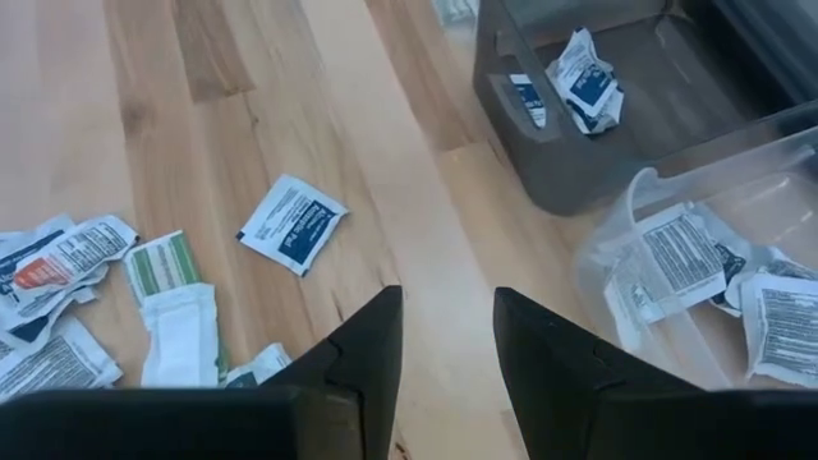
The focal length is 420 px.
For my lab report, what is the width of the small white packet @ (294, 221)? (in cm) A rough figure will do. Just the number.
5

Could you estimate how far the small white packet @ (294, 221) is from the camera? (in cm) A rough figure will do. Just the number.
24

